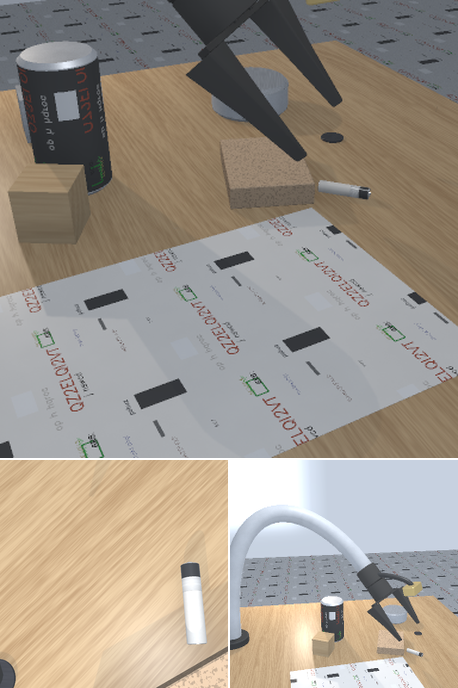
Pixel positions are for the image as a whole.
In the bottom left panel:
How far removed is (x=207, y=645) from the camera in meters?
0.152

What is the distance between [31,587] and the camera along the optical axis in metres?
0.175

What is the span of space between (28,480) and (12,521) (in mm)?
31

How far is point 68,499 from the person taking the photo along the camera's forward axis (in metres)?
0.187

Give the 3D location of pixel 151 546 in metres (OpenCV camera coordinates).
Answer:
(0.023, -0.017, 0.171)

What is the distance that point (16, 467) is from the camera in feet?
0.651

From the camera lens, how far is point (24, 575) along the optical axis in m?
0.178

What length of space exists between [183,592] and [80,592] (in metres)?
0.060

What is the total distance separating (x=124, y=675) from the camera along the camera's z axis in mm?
154

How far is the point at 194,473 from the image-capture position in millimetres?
179

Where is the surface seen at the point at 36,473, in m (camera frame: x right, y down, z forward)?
(-0.052, -0.068, 0.195)

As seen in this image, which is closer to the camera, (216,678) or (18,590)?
(216,678)

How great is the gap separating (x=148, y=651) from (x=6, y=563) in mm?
102

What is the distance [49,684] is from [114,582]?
6.7 cm

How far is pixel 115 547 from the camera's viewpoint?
0.174m
